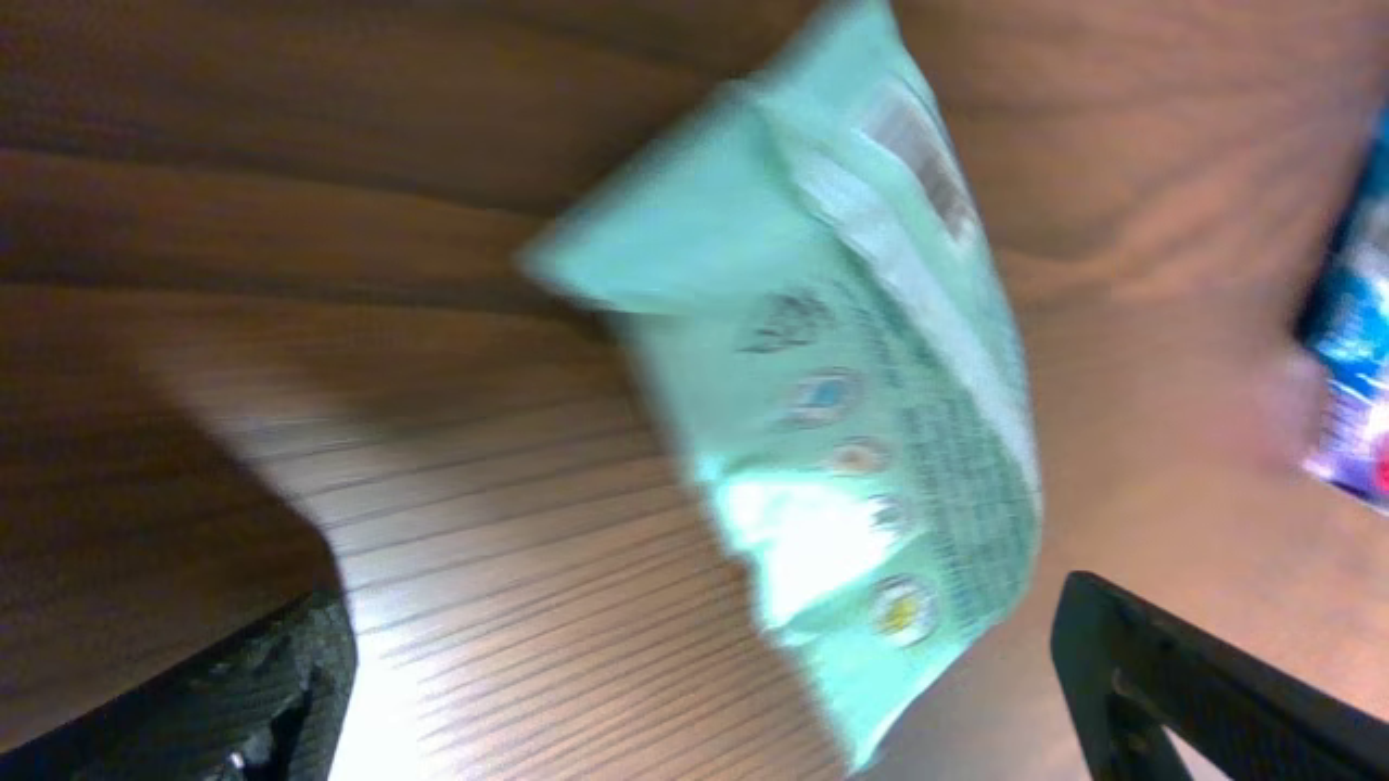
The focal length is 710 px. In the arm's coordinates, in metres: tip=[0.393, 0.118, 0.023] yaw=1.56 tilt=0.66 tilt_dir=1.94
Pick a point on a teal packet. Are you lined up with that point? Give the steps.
Teal packet: pixel (778, 248)
Going straight down, the gripper lands at: (581, 564)
Offset right in the picture ≈ 0.023 m
Offset up in the picture ≈ 0.053 m
Picture right, in the arm's axes = (cos(yaw), sin(yaw)) = (cos(1.56), sin(1.56)) = (0.011, 1.000)
Picture up, in the arm's axes = (-sin(yaw), cos(yaw)) = (-1.000, 0.011)
Move = offset right · picture right + offset up · picture up = 0.023 · (0.011, 1.000) + 0.053 · (-1.000, 0.011) = (-0.053, 0.024) m
New position = tip + move = (0.393, 0.118) + (-0.053, 0.024) = (0.340, 0.142) m
Length of the move = √((-0.053)² + 0.024²) = 0.058 m
Lined up (within 0.02 m)? 0.058 ≥ 0.02, so no
